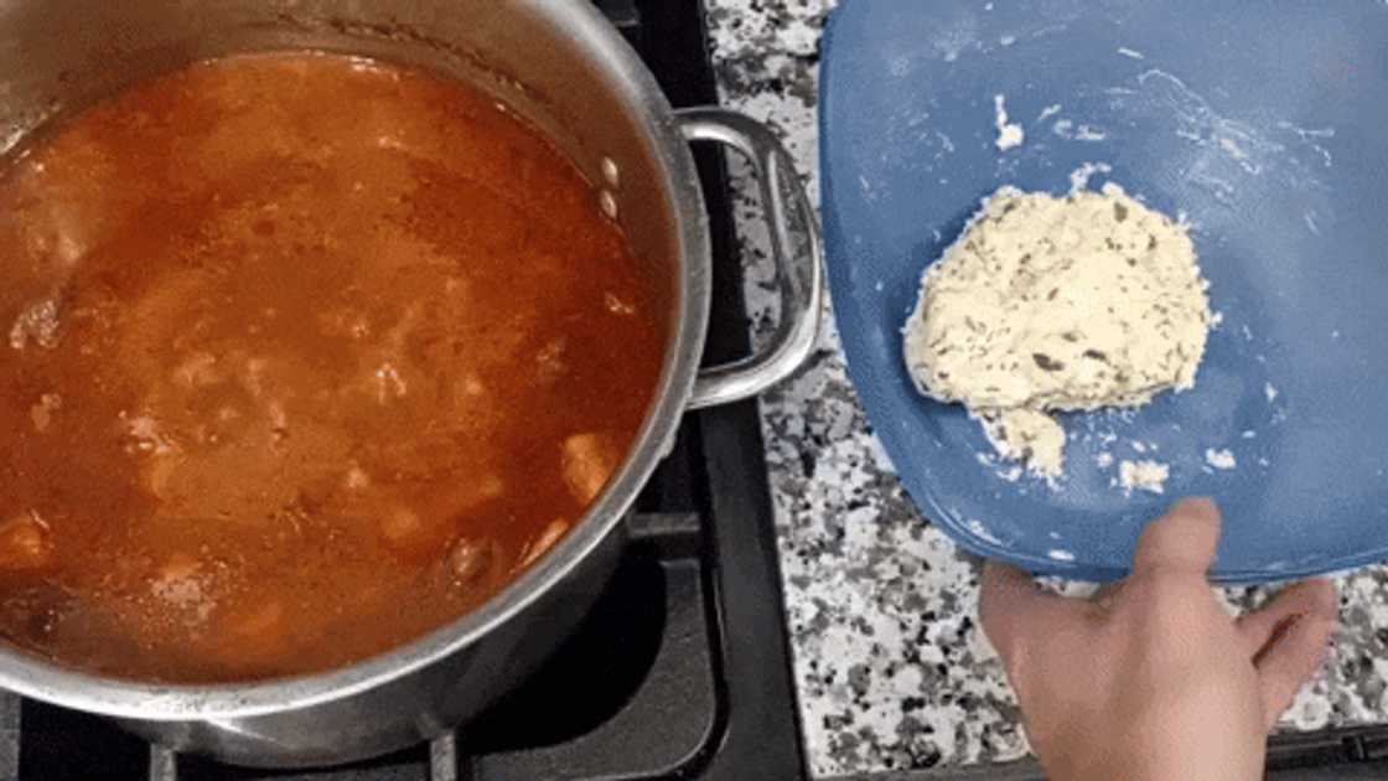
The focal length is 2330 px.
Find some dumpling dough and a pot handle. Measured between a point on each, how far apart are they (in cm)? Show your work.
Dumpling dough: at (1056, 314), depth ~ 89.9 cm
Pot handle: at (788, 268), depth ~ 82.3 cm
Offset in the image plane ~ 10.7 cm
Depth offset = 89.9 - 82.3 = 7.6 cm
Total distance = sqrt(offset in the image plane**2 + depth offset**2) = sqrt(10.7**2 + 7.6**2) = 13.1 cm
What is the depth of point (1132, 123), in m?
0.967
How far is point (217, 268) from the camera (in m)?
0.881
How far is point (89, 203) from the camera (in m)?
0.898
